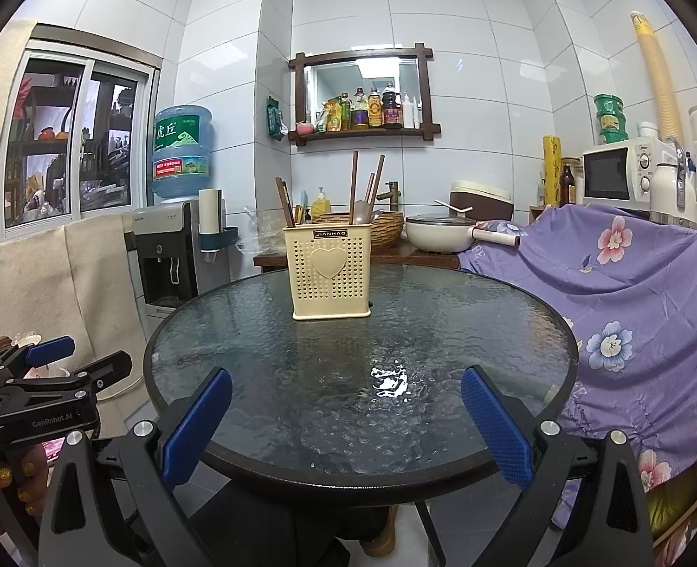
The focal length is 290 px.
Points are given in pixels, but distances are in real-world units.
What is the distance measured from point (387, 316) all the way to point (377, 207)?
102.8 centimetres

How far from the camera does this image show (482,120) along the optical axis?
1185 mm

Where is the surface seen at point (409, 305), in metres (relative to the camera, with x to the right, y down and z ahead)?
(0.117, 0.041, 0.537)

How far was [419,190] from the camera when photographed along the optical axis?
135.6cm

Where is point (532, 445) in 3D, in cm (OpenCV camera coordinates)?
(5.4, 4.7, 6.1)

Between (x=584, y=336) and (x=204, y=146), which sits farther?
(x=204, y=146)

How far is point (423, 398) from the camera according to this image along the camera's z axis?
10.74 inches

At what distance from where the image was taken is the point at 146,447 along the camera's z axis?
62mm

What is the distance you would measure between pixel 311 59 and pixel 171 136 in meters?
0.896

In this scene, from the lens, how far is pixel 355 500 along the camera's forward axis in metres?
0.167

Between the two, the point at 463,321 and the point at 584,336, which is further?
the point at 584,336

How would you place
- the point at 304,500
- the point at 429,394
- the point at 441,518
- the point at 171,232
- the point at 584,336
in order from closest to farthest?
1. the point at 304,500
2. the point at 429,394
3. the point at 584,336
4. the point at 441,518
5. the point at 171,232

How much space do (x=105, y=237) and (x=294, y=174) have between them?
3.305ft

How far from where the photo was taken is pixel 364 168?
1377mm

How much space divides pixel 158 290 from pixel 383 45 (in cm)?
167.6

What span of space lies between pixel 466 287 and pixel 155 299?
1.185 m

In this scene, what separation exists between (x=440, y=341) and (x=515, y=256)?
65.8 cm

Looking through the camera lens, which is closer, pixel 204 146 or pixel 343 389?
pixel 343 389

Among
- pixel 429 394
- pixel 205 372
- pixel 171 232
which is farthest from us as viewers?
pixel 171 232

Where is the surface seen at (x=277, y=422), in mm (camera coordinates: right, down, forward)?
(-67, 132, 243)

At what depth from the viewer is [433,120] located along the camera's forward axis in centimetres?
124.0

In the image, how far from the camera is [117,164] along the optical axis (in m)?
0.891

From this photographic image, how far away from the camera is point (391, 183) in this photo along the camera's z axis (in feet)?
4.243
